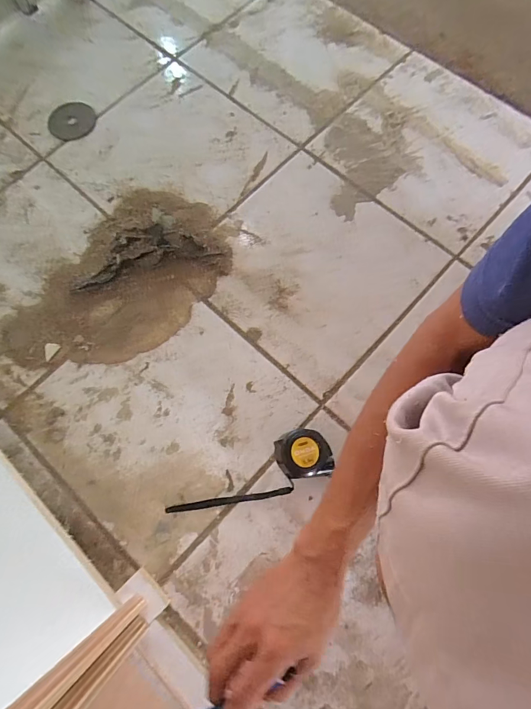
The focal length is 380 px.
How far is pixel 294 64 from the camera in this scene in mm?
703

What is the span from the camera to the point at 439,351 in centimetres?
31.1

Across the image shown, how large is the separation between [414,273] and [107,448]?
1.607 ft

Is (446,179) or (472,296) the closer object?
(472,296)

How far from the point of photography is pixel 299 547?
1.161ft

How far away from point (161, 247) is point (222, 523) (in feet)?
1.298

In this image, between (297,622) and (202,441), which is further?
(202,441)

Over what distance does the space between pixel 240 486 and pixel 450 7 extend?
0.918m

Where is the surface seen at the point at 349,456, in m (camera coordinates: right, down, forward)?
(0.078, 0.097, 0.352)

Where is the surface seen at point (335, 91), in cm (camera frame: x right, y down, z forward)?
(12.0, -45.2, 69.2)

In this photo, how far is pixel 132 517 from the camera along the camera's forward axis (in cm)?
44.3

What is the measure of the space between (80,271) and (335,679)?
2.022 feet

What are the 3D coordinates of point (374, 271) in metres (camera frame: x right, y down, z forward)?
(0.157, -0.118, 0.563)

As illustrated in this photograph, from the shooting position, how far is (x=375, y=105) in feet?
2.194

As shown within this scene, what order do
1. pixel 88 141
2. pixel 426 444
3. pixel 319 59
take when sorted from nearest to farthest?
pixel 426 444 < pixel 88 141 < pixel 319 59

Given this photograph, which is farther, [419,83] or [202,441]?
[419,83]

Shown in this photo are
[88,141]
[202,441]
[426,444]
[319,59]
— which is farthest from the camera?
[319,59]

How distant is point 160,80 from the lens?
2.273 feet

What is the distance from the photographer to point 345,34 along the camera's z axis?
0.728 metres

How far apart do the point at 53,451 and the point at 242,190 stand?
18.39 inches

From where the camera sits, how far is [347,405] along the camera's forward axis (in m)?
0.499

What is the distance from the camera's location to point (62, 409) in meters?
0.488

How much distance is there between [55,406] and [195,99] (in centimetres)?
56.4
